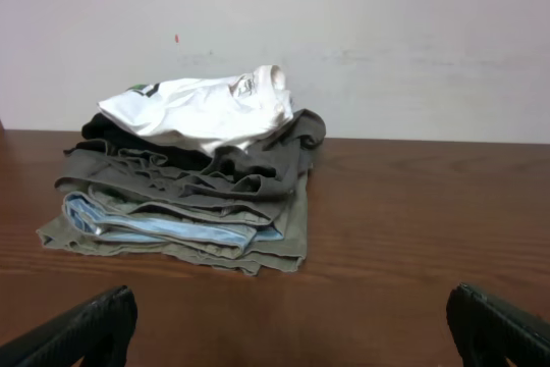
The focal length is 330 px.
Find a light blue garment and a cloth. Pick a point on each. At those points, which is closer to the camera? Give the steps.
Light blue garment: pixel (115, 228), depth ≈ 33.0 cm
Cloth: pixel (202, 115), depth ≈ 36.7 cm
Depths: 33.0 < 36.7
Closer: light blue garment
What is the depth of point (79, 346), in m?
0.071
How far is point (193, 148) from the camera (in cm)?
35.9
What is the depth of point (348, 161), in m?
0.534
